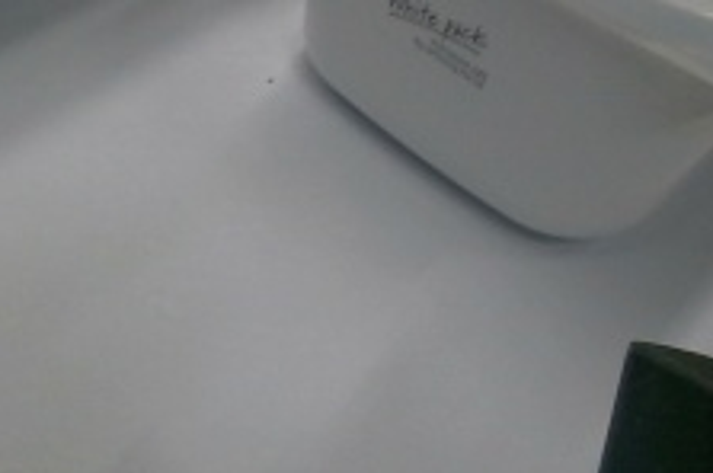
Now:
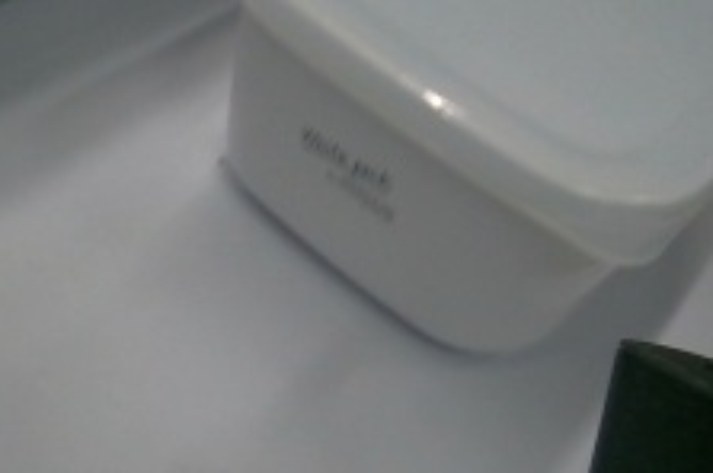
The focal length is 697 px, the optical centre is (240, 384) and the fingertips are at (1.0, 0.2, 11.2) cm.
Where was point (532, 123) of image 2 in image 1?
out of view
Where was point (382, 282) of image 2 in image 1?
[469, 169]
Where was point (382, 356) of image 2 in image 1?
[468, 252]
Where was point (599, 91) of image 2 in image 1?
out of view
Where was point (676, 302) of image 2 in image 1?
out of view
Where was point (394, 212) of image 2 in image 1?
[488, 75]
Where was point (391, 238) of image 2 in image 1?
[483, 108]
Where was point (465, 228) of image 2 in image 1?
[568, 86]
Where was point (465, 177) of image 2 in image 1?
[571, 19]
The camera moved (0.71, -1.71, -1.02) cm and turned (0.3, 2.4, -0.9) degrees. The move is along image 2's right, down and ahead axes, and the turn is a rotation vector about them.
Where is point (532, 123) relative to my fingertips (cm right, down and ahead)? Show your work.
Same point in image 1: out of view, so can't triangulate
Depth ~ 12.9 cm
Right of the camera = (x - centre x) * depth / focal length = (532 - 240) * 12.9 / 697 = 5.4 cm
Down from the camera = (y - centre y) * depth / focal length = (123 - 384) * 12.9 / 697 = -4.8 cm
From the fingertips = (right, down, depth) - fingertips = (5.4, -4.8, 12.9) - (1.0, 0.2, 11.2) = (4.4, -5.0, 1.7) cm
Between the fingers? no
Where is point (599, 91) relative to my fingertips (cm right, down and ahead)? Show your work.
Same point in image 1: out of view, so can't triangulate
Depth ~ 13.7 cm
Right of the camera = (x - centre x) * depth / focal length = (599 - 240) * 13.7 / 697 = 7.1 cm
Down from the camera = (y - centre y) * depth / focal length = (91 - 384) * 13.7 / 697 = -5.8 cm
From the fingertips = (right, down, depth) - fingertips = (7.1, -5.8, 13.7) - (1.0, 0.2, 11.2) = (6.1, -6.0, 2.5) cm
Between the fingers? no
